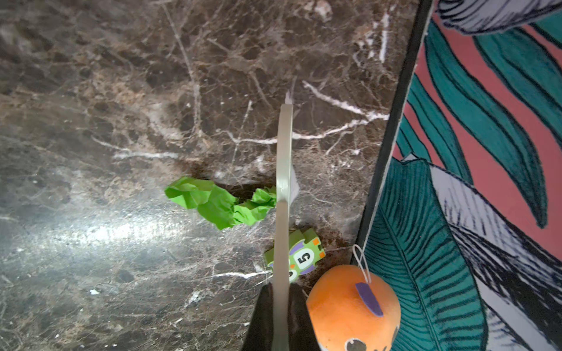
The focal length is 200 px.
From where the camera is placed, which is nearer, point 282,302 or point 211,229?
point 282,302

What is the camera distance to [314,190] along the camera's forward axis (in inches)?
9.41

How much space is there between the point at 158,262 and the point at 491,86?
0.386 m

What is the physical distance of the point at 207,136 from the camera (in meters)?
0.182

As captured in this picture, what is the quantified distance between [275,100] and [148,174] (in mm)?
131

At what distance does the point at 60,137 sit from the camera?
14.8cm

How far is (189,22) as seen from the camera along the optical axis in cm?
15.2

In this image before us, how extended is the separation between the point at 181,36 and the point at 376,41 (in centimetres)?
17.9

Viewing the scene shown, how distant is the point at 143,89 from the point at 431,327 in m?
0.414

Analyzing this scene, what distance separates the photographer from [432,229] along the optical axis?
0.857ft

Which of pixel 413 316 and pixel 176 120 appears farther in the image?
pixel 413 316

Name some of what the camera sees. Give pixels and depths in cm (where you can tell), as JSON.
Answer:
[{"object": "green number tile", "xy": [303, 257], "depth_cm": 24.4}, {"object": "thin pale brush", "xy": [283, 145]}, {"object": "orange plush toy", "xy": [350, 307], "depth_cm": 21.5}, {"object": "crumpled green scrap", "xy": [218, 204], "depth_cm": 19.0}]

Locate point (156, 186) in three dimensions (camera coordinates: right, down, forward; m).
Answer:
(-0.114, 0.010, 0.181)

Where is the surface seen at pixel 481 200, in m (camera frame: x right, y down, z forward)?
(0.216, 0.026, 0.216)

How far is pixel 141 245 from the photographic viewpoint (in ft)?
0.637

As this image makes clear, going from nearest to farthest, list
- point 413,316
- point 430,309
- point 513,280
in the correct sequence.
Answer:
point 513,280 < point 430,309 < point 413,316

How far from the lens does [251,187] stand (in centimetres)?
21.2

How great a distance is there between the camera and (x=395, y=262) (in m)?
0.315
